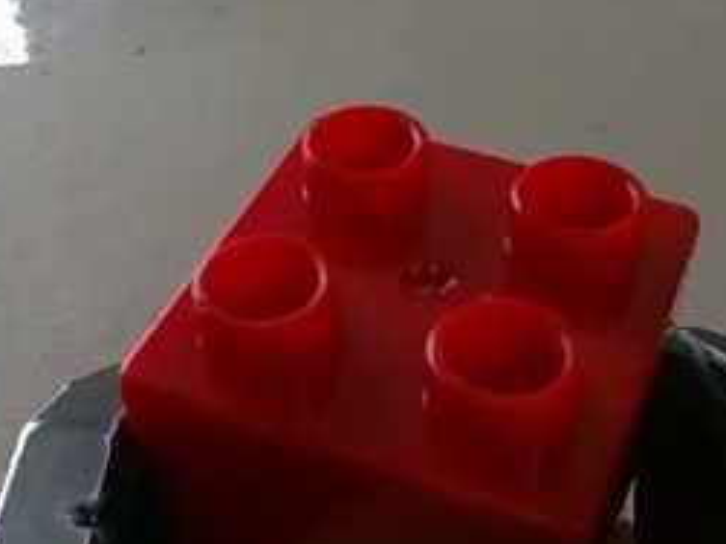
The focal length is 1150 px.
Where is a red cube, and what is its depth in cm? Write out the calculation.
Location: (383, 397)
Edges: (126, 362), (621, 501)
Size in pixels = sqrt((621 - 126)^2 + (501 - 362)^2) = 514 px
Physical size ≈ 3.4 cm
Distance = focal length * physical size / size in pixels = 1150 * 3.4 / 514 = 7.6 cm
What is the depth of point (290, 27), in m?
0.17
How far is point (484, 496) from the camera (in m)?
0.07
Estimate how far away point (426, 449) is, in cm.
7.3
